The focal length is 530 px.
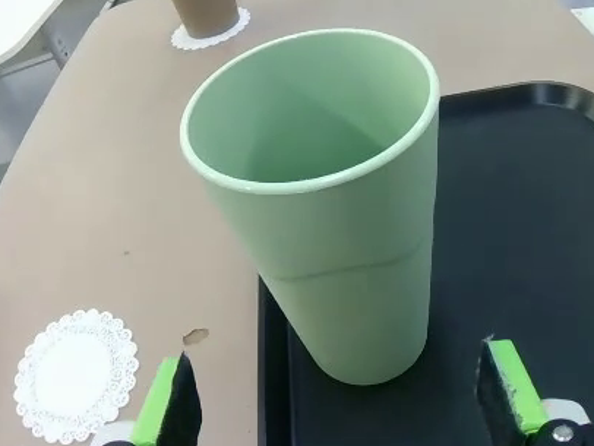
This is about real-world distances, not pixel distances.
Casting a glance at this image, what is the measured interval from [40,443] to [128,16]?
0.591 meters

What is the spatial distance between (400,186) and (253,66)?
8.3 centimetres

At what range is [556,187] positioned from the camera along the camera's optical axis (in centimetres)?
31.8

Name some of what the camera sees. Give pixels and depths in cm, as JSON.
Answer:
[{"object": "cup", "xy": [321, 221], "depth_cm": 15.3}, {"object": "bare coaster", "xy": [76, 373], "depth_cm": 31.0}]

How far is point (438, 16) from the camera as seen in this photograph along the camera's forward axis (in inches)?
19.48

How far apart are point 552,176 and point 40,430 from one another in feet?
1.210

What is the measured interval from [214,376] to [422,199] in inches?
7.03

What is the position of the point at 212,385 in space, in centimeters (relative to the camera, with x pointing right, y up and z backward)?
(-4.8, -9.2, -28.8)

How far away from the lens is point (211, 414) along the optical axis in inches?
10.84

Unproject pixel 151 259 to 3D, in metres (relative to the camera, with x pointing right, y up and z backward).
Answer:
(-0.102, -0.027, -0.363)

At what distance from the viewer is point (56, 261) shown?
15.10 inches

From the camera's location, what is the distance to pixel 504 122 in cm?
36.8

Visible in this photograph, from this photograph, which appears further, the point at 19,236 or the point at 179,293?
the point at 19,236

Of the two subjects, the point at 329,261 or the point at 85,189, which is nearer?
the point at 329,261

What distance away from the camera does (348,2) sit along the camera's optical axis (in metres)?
0.556

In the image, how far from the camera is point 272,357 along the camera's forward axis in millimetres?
277

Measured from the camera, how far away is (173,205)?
394mm

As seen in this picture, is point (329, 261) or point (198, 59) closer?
point (329, 261)
